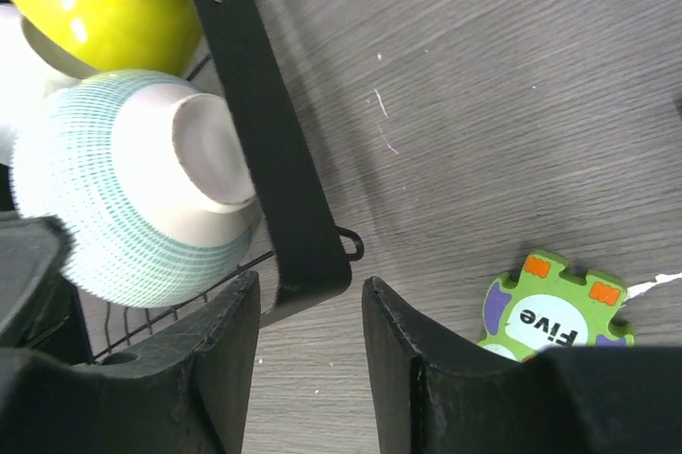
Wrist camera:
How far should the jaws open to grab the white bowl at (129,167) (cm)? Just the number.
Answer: 7.3
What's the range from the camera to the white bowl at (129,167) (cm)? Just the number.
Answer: 14.9
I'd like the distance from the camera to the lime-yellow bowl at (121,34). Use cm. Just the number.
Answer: 20.9
